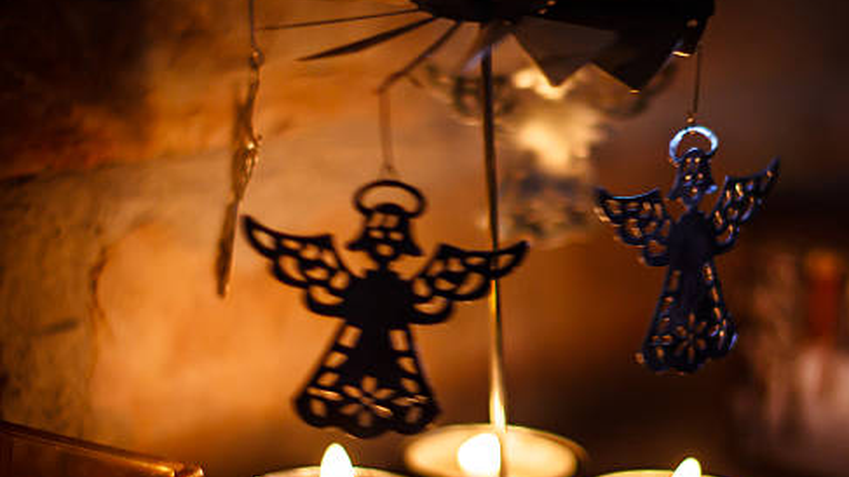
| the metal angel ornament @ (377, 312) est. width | 4.9cm. |
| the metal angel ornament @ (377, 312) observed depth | 38.8cm. |
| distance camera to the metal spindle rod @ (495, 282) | 41.4cm. |
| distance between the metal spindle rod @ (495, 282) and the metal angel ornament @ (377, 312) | 3.5cm. |
